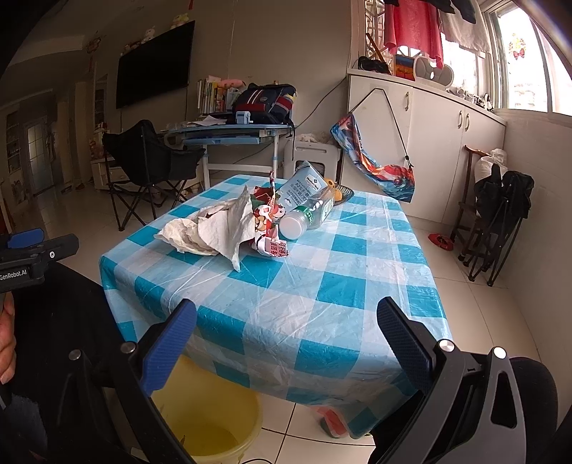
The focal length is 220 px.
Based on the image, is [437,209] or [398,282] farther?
[437,209]

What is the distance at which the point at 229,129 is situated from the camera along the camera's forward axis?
1.192 meters

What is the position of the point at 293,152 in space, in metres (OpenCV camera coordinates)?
(0.050, -0.567, 1.365)

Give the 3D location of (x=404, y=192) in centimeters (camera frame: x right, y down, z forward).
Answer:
(74.7, -29.7, 122.8)

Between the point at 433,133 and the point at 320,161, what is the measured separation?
31.28 inches

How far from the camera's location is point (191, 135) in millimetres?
1289

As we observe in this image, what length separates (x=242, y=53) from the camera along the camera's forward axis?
1261mm

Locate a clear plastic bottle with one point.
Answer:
(307, 218)

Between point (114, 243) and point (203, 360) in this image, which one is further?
point (114, 243)

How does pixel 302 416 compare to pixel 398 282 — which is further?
pixel 302 416

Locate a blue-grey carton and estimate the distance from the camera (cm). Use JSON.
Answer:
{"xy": [304, 186], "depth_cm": 33.0}

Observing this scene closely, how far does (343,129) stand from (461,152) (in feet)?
2.747

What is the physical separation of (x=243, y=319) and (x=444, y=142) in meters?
1.531

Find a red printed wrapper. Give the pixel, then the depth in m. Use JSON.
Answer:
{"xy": [268, 221], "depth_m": 0.278}

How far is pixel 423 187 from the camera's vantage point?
1.233 meters

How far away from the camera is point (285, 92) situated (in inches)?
44.33

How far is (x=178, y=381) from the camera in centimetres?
32.3

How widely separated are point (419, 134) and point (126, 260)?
1.516 m

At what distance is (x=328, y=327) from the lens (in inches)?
7.82

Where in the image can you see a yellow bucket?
[215, 425]

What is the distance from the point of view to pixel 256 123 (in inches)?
44.00
